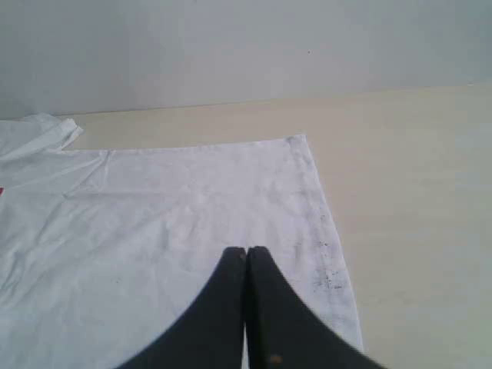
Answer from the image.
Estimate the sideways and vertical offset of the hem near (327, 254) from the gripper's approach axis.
8.1 centimetres right, then 13.0 centimetres down
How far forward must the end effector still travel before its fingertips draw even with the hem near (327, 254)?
20.8 centimetres
